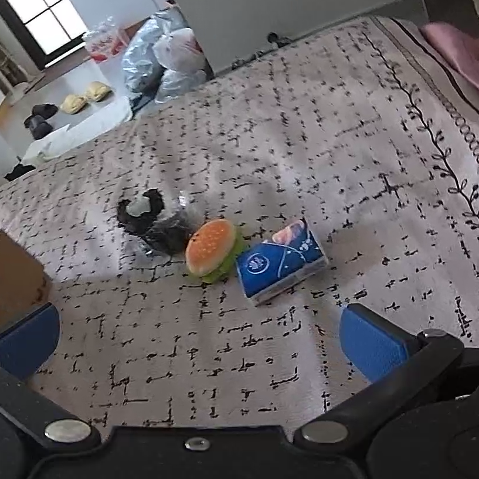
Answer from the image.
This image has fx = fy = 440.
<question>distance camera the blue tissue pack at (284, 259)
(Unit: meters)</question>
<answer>0.329 meters</answer>
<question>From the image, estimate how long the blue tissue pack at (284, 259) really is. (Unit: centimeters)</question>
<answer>6.8 centimeters</answer>
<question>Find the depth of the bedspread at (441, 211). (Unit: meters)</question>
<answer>0.307 meters</answer>
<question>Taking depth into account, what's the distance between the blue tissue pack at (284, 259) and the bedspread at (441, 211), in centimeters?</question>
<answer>13.2 centimeters</answer>
